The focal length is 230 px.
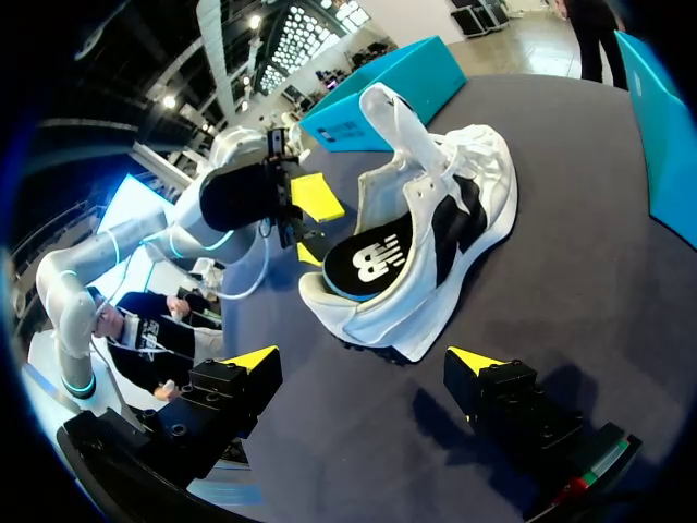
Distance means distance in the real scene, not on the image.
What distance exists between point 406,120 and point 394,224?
0.317ft

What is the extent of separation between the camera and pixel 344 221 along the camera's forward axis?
39.9 centimetres

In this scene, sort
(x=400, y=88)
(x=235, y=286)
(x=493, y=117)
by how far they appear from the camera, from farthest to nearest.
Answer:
(x=235, y=286), (x=400, y=88), (x=493, y=117)

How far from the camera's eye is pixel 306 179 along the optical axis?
0.541 ft

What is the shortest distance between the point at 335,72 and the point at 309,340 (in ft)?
24.889

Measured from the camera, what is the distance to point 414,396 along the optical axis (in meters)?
0.189

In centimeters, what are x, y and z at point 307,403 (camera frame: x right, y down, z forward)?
(-7.6, 18.3, 26.4)

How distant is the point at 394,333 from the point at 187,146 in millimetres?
7866

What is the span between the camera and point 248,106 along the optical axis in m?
5.079

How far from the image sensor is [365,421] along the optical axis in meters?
0.205

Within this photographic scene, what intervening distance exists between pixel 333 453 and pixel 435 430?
0.426ft

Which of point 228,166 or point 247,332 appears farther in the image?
point 247,332

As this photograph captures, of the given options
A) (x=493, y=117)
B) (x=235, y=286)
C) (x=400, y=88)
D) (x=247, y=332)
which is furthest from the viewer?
(x=235, y=286)

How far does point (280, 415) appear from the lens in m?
0.283

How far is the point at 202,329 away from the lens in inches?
42.33

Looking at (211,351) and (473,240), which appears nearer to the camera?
(473,240)

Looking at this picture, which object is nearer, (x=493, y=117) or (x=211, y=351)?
(x=493, y=117)

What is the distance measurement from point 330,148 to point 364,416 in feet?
2.187

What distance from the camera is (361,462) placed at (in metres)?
0.179

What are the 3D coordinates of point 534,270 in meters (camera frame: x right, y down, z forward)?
(0.155, 0.003, 0.167)

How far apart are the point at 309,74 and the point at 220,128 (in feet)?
10.479

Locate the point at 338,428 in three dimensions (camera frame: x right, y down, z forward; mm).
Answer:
(-30, 187, 218)

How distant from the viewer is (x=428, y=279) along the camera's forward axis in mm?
169
